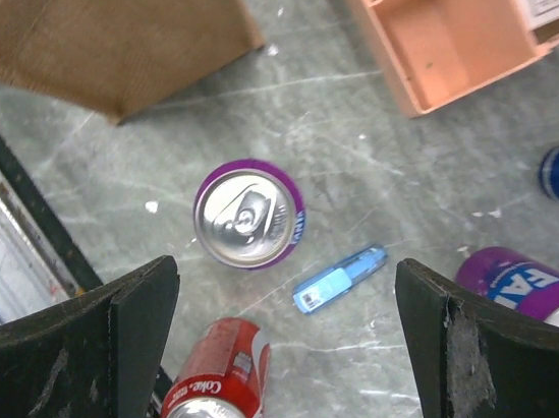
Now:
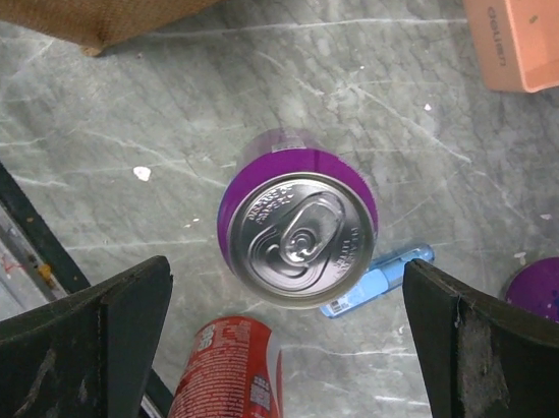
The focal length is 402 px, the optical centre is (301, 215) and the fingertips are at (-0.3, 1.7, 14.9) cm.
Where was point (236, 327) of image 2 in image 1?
[229, 324]
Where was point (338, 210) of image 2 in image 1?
[268, 194]
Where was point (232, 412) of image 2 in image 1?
[217, 369]
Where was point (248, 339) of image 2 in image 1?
[238, 330]
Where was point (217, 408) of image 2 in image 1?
[206, 368]
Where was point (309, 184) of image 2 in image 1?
[247, 178]
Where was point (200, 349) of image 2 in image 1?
[199, 341]
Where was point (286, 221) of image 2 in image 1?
[234, 204]
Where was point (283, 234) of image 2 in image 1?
[233, 214]
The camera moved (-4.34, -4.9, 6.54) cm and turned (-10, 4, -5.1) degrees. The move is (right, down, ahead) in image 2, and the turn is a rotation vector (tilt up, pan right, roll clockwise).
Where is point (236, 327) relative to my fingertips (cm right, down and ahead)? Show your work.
Match in image 1: (229, 324)
Lens distortion: small
Corrected for the turn = (229, 324) rotated by (10, -4, 5.1) degrees = (196, 245)
Parallax in y = 245 − 327 = -82 px
Pixels from centre = 245 − 215 = 30 px
Depth = (focal length × move down − pixels from centre × move ahead) / parallax = (402 × (-4.9) − 30 × 6.54) / (-82) = (-1969.8 − 196.2) / (-82) = -2166 / (-82) = 26.4 cm
Right of the camera = (x − centre x) × depth / focal length = (236 − 301) × 26.4 / 402 = -4.3 cm
Down from the camera = (y − centre y) × depth / focal length = (327 − 215) × 26.4 / 402 = 7.4 cm
From the fingertips = (right, down, depth) − fingertips = (-4.3, 7.4, 26.4) − (-0.3, 1.7, 14.9) = (-4.0, 5.7, 11.5) cm
Between the fingers? no
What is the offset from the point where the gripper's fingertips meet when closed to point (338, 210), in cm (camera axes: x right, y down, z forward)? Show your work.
Match in image 1: (268, 194)
Lens distortion: small
Corrected for the turn = (268, 194) rotated by (10, -4, 5.1) degrees = (244, 118)
Parallax in x = 244 − 338 = -94 px
Pixels from centre = 244 − 301 = -57 px
Depth = (focal length × move right − pixels from centre × move ahead) / parallax = (402 × (-4.34) − (-57) × 6.54) / (-94) = (-1744.68 − (-372.78)) / (-94) = -1371.9 / (-94) = 14.6 cm
Right of the camera = (x − centre x) × depth / focal length = (338 − 301) × 14.6 / 402 = 1.3 cm
Down from the camera = (y − centre y) × depth / focal length = (210 − 215) × 14.6 / 402 = -0.2 cm
From the fingertips = (right, down, depth) − fingertips = (1.3, -0.2, 14.6) − (-0.3, 1.7, 14.9) = (1.6, -1.9, -0.3) cm
Between the fingers? maybe
